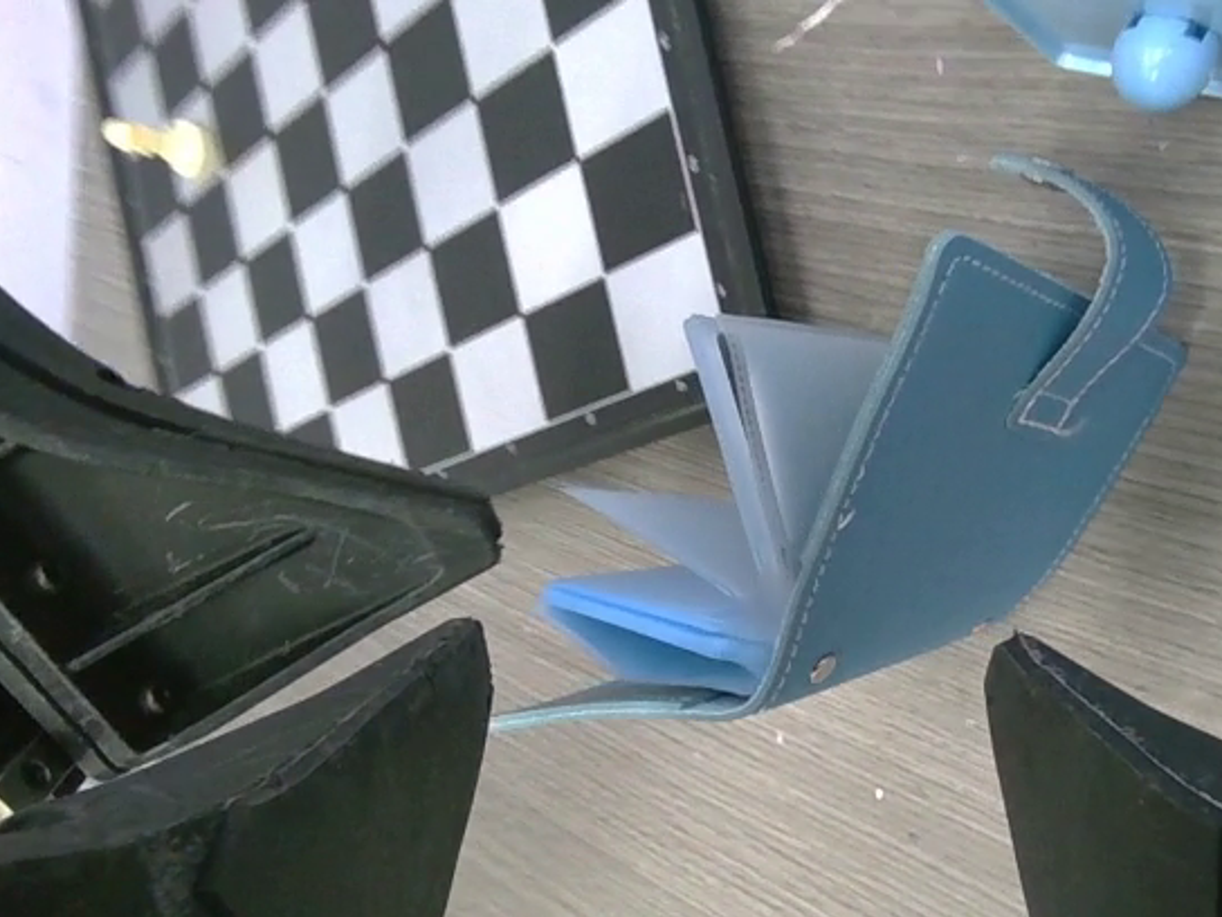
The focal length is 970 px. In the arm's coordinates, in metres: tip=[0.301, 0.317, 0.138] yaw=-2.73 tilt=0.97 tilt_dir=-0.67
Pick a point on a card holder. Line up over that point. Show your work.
Card holder: at (926, 448)
Going straight down, the gripper lands at: (814, 632)
Offset right in the picture ≈ 0.017 m
Offset up in the picture ≈ 0.032 m
Picture right, in the arm's axes = (cos(yaw), sin(yaw)) = (cos(-2.73), sin(-2.73)) = (-0.916, -0.400)
Picture up, in the arm's axes = (-sin(yaw), cos(yaw)) = (0.400, -0.916)
Move = offset right × picture right + offset up × picture up = 0.017 × (-0.916, -0.400) + 0.032 × (0.400, -0.916) = (-0.003, -0.036) m
Target = tip + move = (0.301, 0.317) + (-0.003, -0.036) = (0.298, 0.281) m
Length of the move = √((-0.003)² + (-0.036)²) = 0.036 m
Lined up before the move (within 0.02 m)? 0.036 ≥ 0.02, so no
